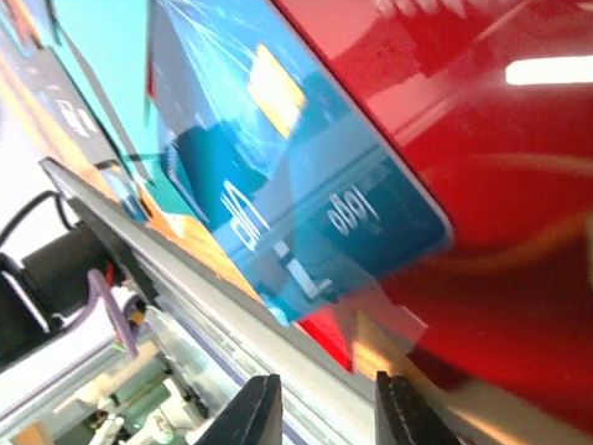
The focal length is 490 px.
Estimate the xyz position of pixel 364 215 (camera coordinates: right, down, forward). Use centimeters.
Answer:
(1.0, -0.1, 6.8)

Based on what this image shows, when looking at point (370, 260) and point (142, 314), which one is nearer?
point (370, 260)

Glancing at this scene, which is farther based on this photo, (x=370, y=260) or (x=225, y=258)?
(x=225, y=258)

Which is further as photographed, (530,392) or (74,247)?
(74,247)

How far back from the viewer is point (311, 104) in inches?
2.41

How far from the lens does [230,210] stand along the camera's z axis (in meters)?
0.112

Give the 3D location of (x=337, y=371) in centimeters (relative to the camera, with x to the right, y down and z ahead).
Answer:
(1.3, 4.5, 14.8)

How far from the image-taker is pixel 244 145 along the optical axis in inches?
3.33

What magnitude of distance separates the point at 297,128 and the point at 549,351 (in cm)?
4.2

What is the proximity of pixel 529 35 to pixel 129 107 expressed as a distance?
115mm

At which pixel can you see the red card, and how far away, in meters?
(552, 119), 0.037 meters

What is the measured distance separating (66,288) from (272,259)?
13.99 inches

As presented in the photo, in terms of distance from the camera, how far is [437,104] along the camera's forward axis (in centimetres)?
4.5

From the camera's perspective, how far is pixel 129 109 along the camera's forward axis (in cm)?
13.2

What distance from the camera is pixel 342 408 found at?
13.8 centimetres

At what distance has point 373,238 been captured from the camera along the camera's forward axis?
0.070 metres

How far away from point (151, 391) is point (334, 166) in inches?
57.45

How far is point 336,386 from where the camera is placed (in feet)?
0.473
